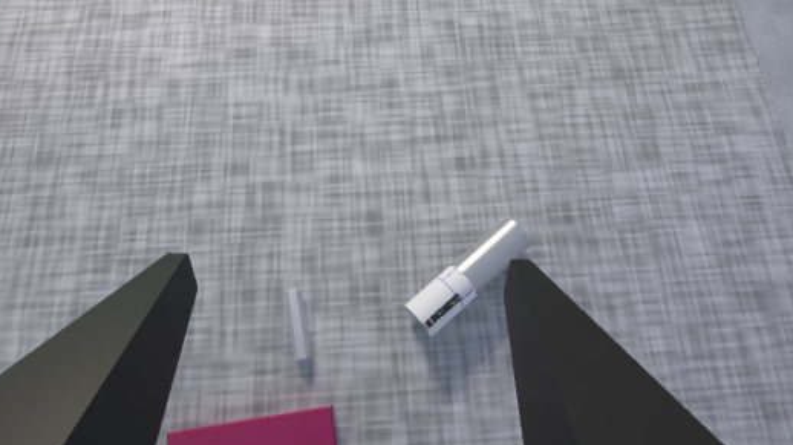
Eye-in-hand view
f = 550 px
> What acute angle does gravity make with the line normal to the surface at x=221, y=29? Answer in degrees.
0
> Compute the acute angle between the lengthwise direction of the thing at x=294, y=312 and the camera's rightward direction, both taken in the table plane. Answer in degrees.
78
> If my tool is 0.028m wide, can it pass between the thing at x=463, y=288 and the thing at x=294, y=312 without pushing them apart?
yes
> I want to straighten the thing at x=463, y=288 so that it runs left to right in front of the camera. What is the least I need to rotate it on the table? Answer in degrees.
41
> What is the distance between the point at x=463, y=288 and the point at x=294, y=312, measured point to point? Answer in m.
0.078
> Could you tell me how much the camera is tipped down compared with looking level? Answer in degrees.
75
